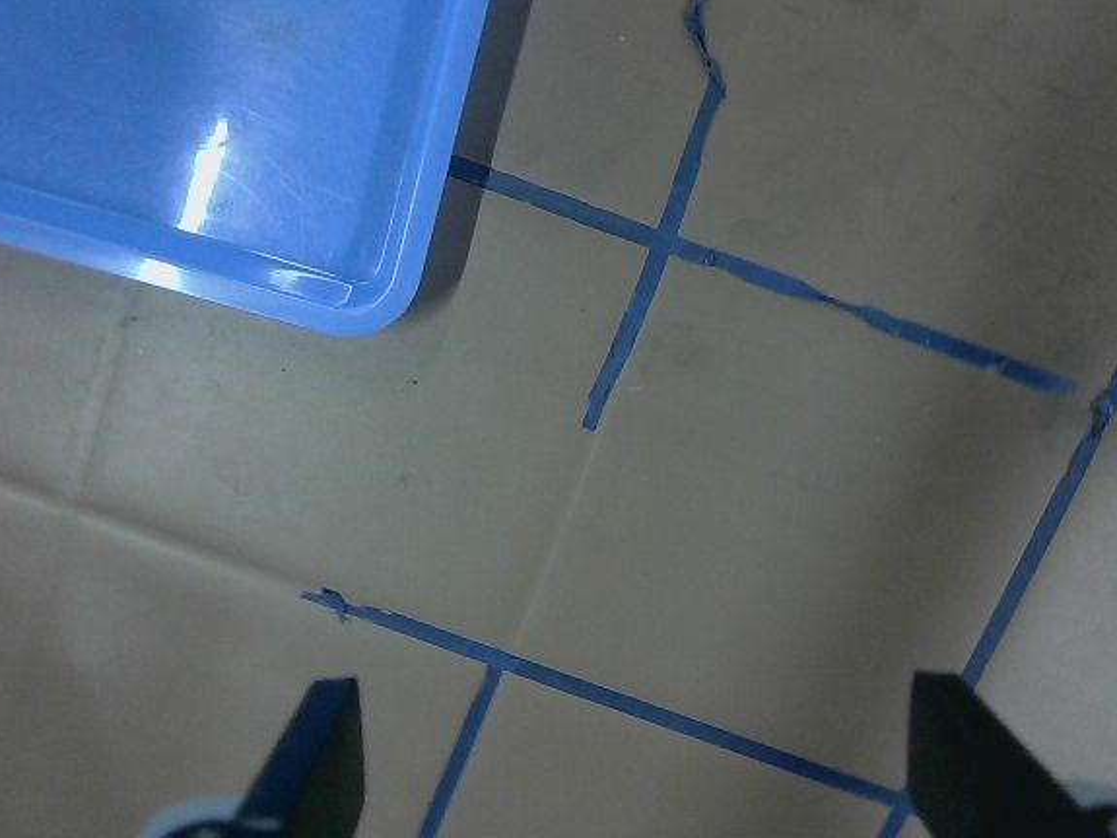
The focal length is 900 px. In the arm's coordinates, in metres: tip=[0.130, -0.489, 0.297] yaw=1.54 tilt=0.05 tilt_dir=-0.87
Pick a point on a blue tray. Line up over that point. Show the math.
Blue tray: pixel (203, 100)
Going straight down, the gripper lands at: (612, 408)
Gap right in the picture ~ -0.199 m
Gap up in the picture ~ 0.155 m
Picture right, in the arm's axes = (cos(yaw), sin(yaw)) = (cos(1.54), sin(1.54)) = (0.031, 1.000)
Picture up, in the arm's axes = (-sin(yaw), cos(yaw)) = (-1.000, 0.031)
Move = gap right * picture right + gap up * picture up = -0.199 * (0.031, 1.000) + 0.155 * (-1.000, 0.031) = (-0.161, -0.194) m
New position = tip + move = (0.130, -0.489) + (-0.161, -0.194) = (-0.031, -0.683) m
Length of the move = sqrt((-0.161)**2 + (-0.194)**2) = 0.252 m
Lined up to begin with (within 0.02 m)? 0.252 >= 0.02, so no
